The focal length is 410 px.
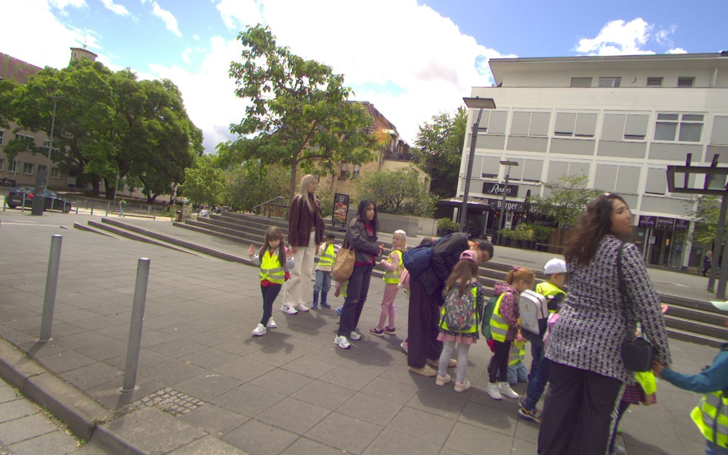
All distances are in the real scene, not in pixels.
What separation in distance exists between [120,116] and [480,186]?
4193cm

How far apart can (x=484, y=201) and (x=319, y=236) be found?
27067 millimetres

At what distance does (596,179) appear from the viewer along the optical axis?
2772 centimetres

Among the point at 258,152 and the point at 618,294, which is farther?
the point at 258,152

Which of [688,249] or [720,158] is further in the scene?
[688,249]

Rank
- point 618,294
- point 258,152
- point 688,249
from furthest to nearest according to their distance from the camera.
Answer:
point 688,249, point 258,152, point 618,294

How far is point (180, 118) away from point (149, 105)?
22.5 feet

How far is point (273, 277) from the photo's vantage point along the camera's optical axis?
15.0 ft

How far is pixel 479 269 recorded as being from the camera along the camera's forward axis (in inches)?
136

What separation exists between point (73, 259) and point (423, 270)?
7625 millimetres

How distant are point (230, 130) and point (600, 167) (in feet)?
79.9

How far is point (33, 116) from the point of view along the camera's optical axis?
4444cm

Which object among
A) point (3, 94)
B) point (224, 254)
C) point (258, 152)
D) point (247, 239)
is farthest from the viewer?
point (3, 94)

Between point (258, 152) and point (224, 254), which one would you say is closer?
point (224, 254)

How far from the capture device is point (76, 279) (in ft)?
20.9

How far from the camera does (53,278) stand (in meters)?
6.23

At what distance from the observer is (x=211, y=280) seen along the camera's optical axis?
7.40 metres

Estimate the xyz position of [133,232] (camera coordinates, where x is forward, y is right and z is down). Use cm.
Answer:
(1320, -732, 15)

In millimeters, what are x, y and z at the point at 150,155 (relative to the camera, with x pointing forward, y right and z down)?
(51224, -26351, -8590)

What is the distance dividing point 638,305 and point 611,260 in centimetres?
26

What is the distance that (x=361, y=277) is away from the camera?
457 cm

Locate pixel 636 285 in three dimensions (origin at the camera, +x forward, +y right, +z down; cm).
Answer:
(207, 139, 28)

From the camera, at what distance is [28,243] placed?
30.6 ft
